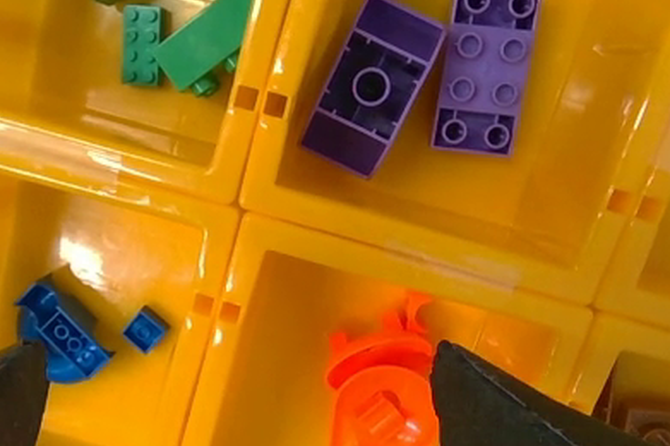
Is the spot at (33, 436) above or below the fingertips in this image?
In the image, the spot at (33, 436) is below the fingertips.
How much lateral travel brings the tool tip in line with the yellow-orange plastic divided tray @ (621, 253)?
The left-right offset of the yellow-orange plastic divided tray @ (621, 253) with respect to the end effector is 11.8 cm to the right.
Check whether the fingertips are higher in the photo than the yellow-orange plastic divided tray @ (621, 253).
No.
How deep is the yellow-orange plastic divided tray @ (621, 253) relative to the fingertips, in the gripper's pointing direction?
The axial distance from the jaws to the yellow-orange plastic divided tray @ (621, 253) is 5.9 cm.
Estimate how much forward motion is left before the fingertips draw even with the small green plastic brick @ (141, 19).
Looking down the gripper's axis, the fingertips are behind the small green plastic brick @ (141, 19) by 17.1 cm.
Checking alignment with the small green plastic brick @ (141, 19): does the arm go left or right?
The small green plastic brick @ (141, 19) is positioned to the gripper's left.
